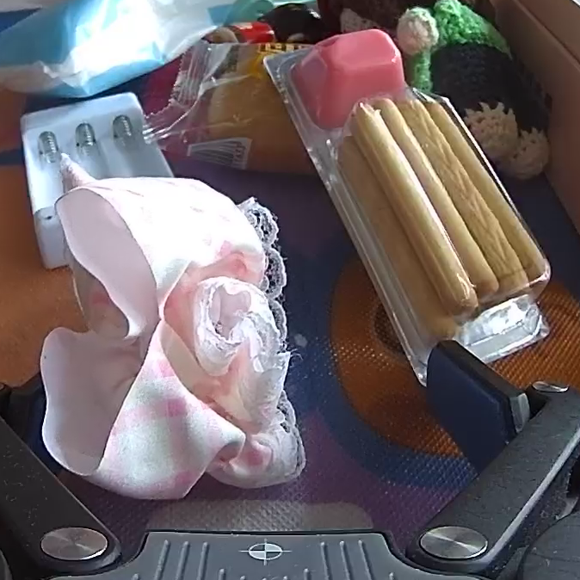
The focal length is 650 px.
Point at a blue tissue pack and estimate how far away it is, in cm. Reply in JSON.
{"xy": [107, 29], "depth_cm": 23.9}
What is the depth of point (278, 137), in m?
0.21
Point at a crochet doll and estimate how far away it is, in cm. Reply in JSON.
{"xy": [442, 46], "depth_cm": 22.2}
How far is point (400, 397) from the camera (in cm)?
15.6
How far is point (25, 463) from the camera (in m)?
0.08
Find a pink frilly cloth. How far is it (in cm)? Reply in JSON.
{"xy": [174, 365], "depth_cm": 10.3}
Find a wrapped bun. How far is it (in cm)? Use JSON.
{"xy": [244, 123], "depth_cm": 21.5}
